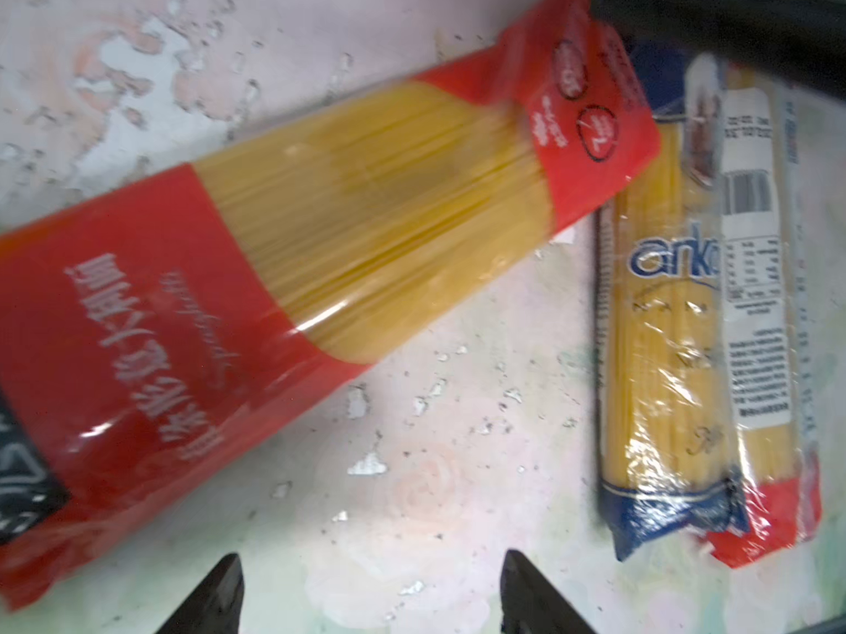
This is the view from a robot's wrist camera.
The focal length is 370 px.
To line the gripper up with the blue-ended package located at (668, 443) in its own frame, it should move 13.6 centimeters right and 2.5 centimeters down.
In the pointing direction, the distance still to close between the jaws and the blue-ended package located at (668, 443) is 7.0 centimeters.
